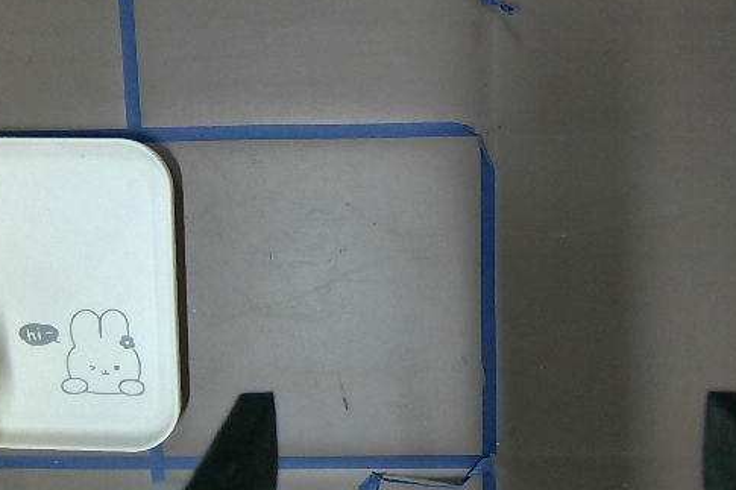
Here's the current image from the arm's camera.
fingers to the small long-eared drawing at <102, 358> how far
I need it in inches. A rough figure will do. Say it as you would aloud.
Seventeen inches.
